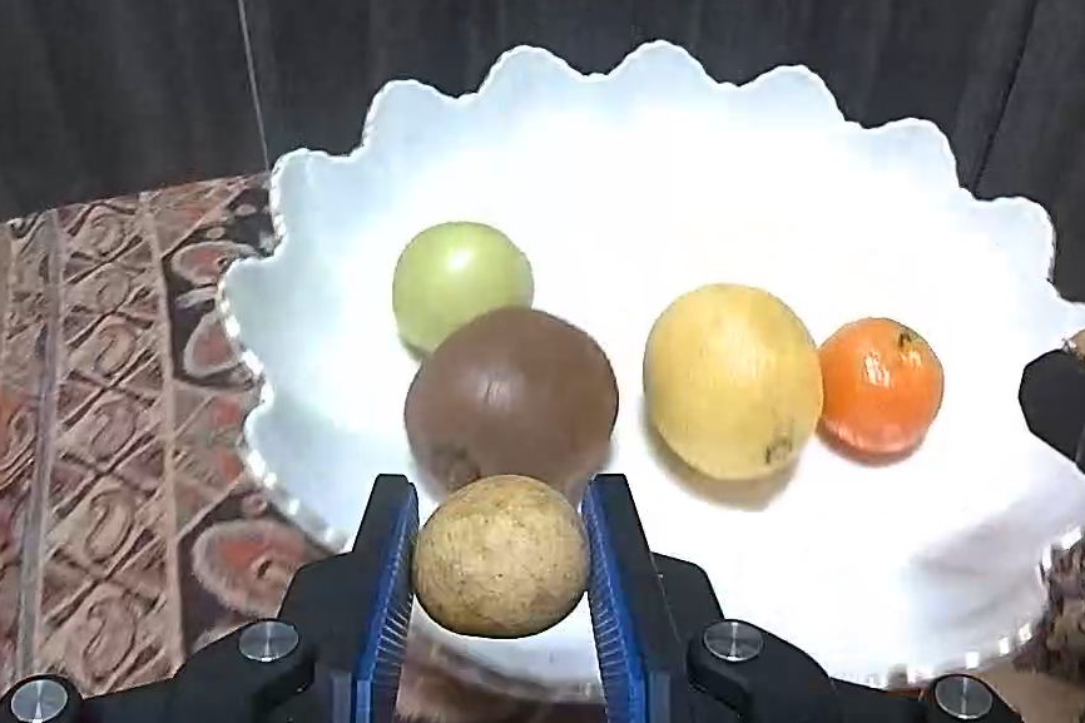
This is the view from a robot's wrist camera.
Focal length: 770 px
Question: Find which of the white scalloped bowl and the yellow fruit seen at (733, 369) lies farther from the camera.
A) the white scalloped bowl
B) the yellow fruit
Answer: A

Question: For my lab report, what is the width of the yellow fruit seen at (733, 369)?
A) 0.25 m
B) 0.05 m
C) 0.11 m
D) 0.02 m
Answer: B

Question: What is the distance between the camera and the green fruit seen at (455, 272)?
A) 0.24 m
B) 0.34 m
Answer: A

